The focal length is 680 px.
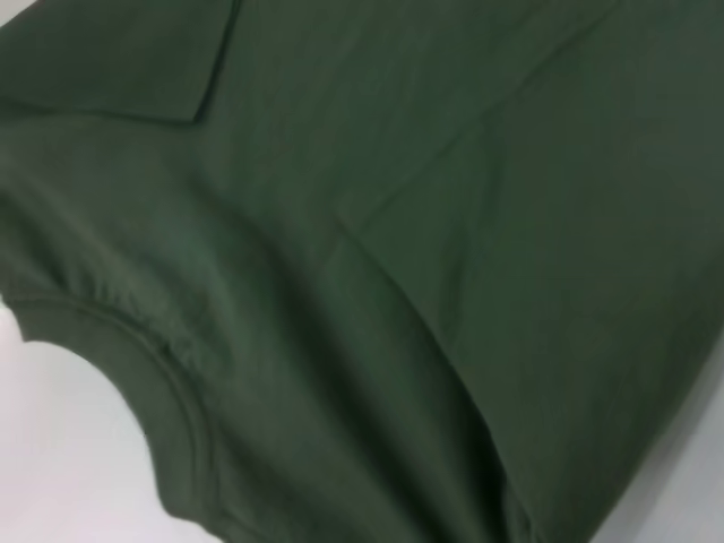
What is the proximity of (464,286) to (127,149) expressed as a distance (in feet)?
0.770

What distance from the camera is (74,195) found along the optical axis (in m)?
0.410

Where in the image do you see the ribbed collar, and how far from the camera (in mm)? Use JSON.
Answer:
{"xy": [171, 396], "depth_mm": 318}

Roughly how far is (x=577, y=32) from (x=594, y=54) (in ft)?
0.046

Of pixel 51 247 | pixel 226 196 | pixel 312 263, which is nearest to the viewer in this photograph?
pixel 312 263

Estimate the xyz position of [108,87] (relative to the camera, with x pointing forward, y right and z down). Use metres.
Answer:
(0.428, -0.161, -0.116)

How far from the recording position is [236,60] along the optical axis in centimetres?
37.7

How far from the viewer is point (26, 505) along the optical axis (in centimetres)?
36.8

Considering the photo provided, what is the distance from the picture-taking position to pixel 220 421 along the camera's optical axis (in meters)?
0.302

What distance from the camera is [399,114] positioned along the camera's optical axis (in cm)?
30.7

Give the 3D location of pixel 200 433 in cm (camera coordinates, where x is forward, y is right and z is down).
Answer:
(30.2, -7.4, 7.0)

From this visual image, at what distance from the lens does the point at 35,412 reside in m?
0.380

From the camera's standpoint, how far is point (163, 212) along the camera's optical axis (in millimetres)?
366

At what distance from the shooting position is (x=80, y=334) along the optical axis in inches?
14.48

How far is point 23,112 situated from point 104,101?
81 mm

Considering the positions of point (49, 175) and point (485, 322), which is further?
point (49, 175)

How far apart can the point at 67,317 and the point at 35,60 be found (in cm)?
20.5

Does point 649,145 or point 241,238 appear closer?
point 649,145
